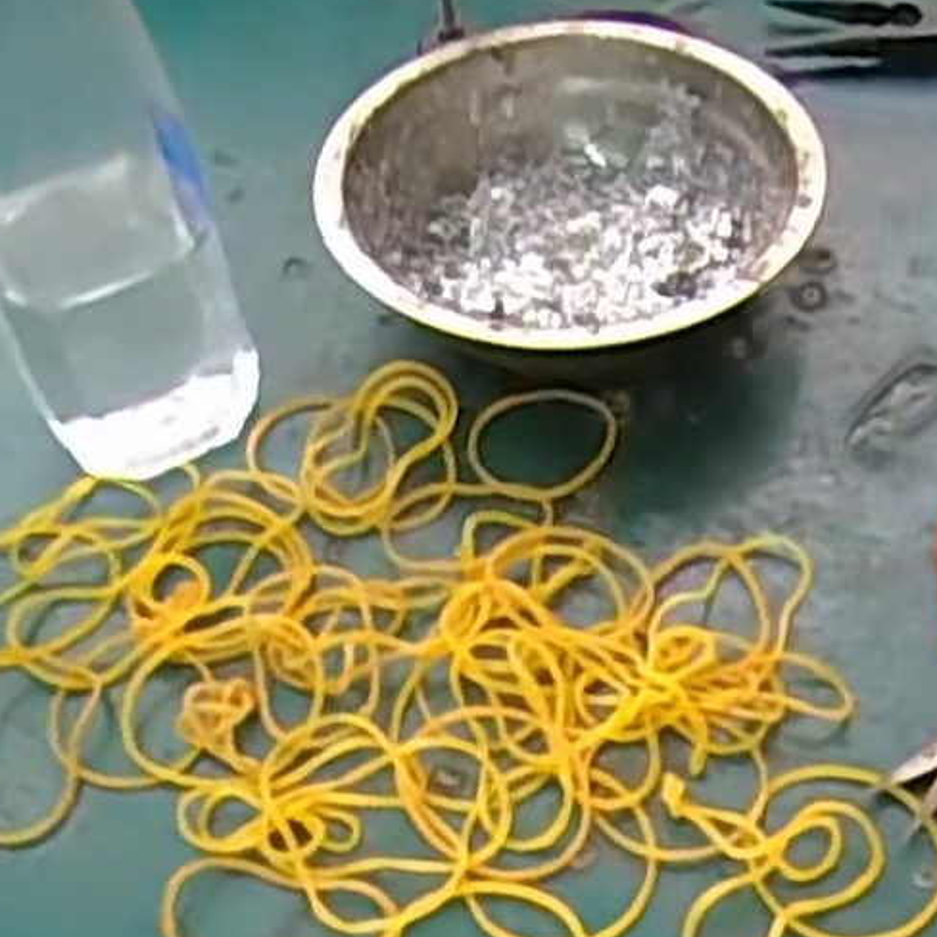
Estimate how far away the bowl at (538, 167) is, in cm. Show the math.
Endpoints: (312, 186), (825, 186)
Actual span ≈ 13.6 cm
Span in the image = 825 − 312 = 513 px
Focal length ≈ 1420 px
Distance from the camera = focal length × actual span / span in the image = 1420 × 13.6 / 513 = 37.6 cm
